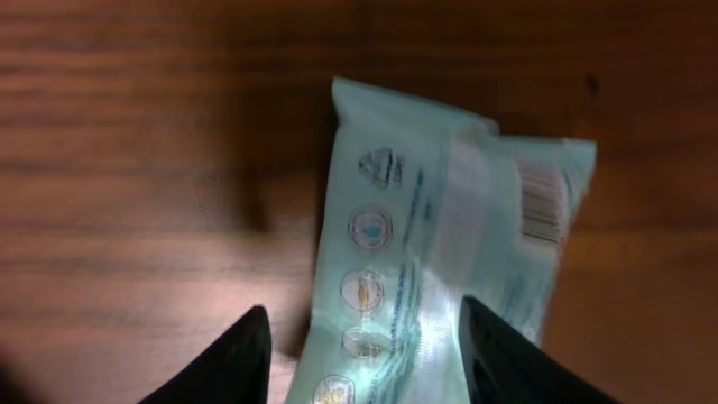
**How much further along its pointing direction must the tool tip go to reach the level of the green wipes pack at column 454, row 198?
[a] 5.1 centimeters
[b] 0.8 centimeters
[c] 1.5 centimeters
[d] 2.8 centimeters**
[d]

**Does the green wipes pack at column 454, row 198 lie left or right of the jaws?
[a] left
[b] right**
[b]

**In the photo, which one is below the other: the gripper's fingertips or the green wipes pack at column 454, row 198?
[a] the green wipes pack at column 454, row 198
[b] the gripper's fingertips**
[b]

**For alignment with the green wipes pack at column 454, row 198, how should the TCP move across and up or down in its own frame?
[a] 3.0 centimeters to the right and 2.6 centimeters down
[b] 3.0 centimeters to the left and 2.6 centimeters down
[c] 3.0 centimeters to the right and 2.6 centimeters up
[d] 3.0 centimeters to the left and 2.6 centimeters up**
[c]

